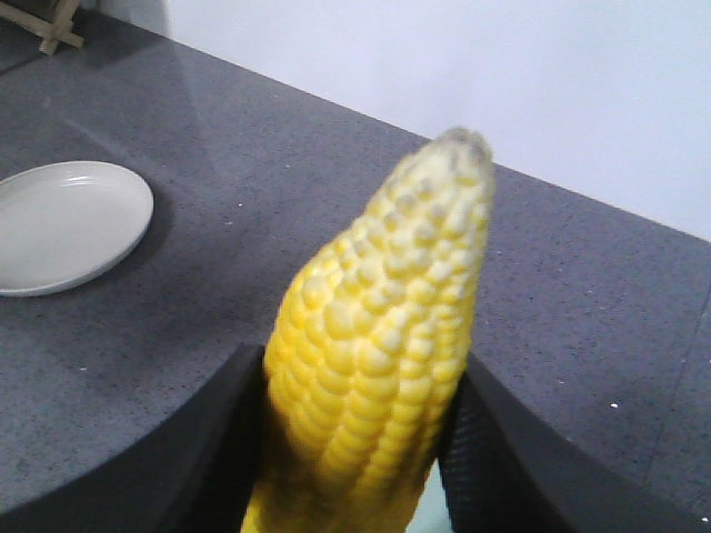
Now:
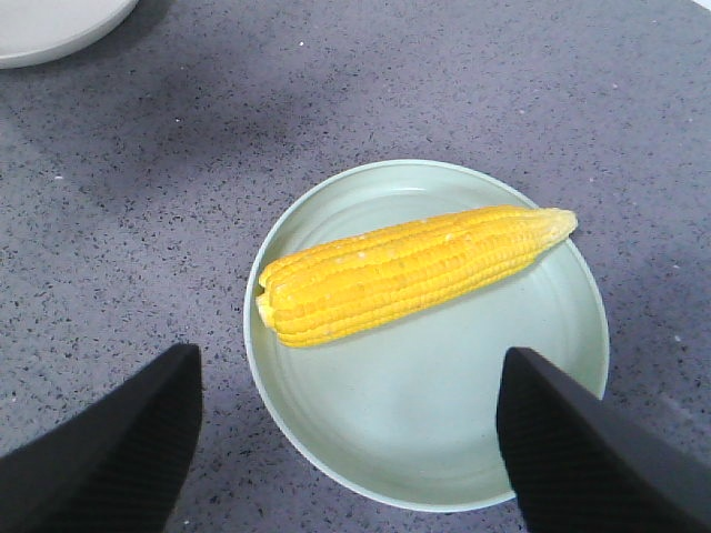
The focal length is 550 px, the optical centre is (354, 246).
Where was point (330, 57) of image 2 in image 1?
[285, 256]
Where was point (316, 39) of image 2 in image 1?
[273, 245]
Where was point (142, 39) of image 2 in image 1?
[147, 261]
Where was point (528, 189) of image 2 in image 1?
hidden
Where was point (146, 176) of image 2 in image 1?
[148, 359]
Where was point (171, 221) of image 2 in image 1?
[167, 391]
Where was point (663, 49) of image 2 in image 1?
[533, 221]
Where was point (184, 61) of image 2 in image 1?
[178, 273]
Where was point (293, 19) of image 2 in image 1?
[257, 234]
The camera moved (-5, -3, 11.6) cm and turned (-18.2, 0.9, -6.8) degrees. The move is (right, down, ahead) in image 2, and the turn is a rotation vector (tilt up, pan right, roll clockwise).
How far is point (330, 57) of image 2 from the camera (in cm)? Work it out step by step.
Match in image 1: (285, 256)
Lens distortion: small
With the camera's turn undone = (285, 256) rotated by (18.2, -0.9, 6.8) degrees = (283, 67)
Parallax in x = 283 - 330 = -47 px
Pixels from centre = 283 - 354 = -71 px
Depth = (focal length * move right - pixels from centre * move ahead) / parallax = (550 * (-5) - (-71) * 11.6) / (-47) = (-2750 - (-823.6)) / (-47) = -1926.4 / (-47) = 41.0 cm
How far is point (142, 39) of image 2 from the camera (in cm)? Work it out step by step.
Match in image 1: (147, 261)
Lens distortion: small
With the camera's turn undone = (147, 261) rotated by (18.2, -0.9, 6.8) degrees = (137, 54)
Parallax in y = 54 - 39 = 15 px
Pixels from centre = 54 - 246 = -192 px
Depth = (focal length * move down - pixels from centre * move ahead) / parallax = (550 * (-3) - (-192) * 11.6) / 15 = (-1650 - (-2227.2)) / 15 = 577.2 / 15 = 38.5 cm
